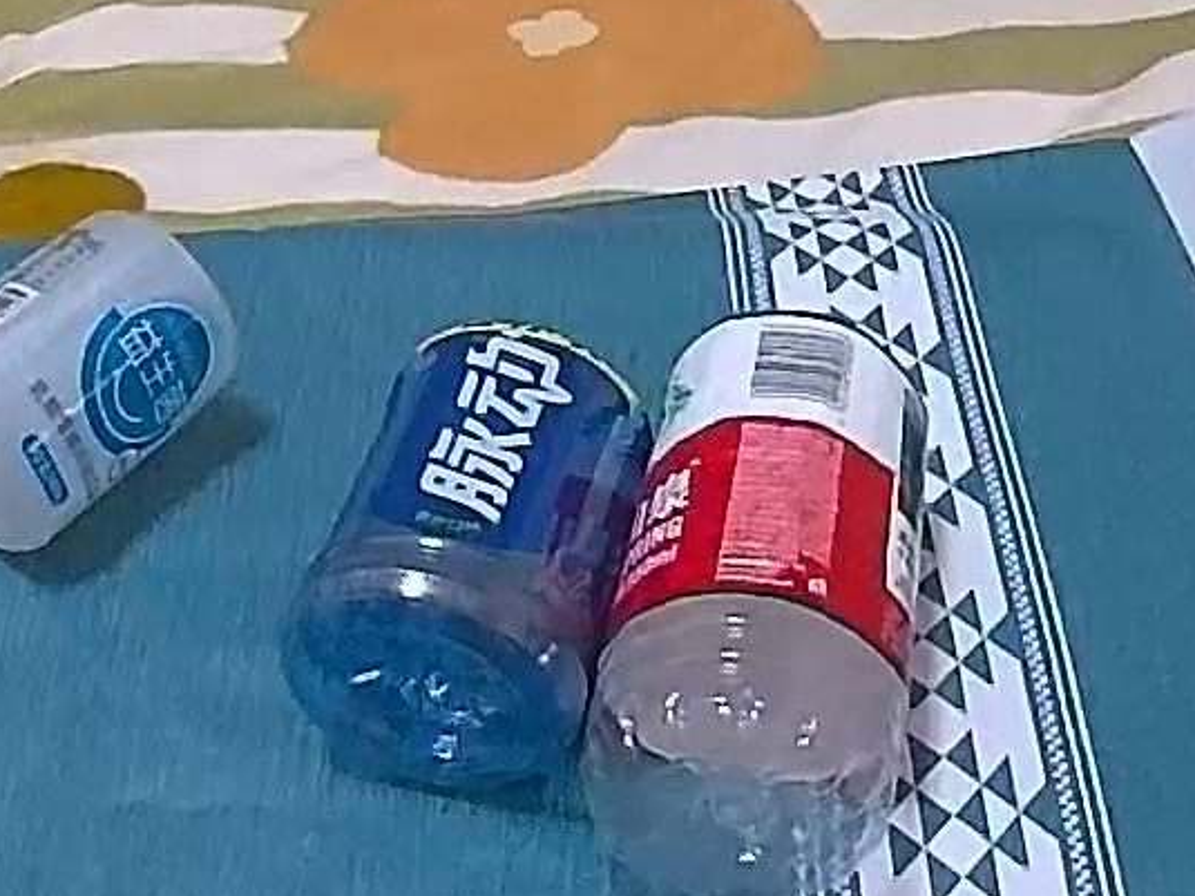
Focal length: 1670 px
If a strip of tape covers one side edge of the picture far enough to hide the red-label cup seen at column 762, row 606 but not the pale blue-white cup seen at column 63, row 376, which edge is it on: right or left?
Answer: right
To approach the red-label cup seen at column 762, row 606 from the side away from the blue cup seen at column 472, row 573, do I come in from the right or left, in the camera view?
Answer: right
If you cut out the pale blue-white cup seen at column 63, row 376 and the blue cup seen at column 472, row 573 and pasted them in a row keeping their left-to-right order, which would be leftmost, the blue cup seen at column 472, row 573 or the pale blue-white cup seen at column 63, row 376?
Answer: the pale blue-white cup
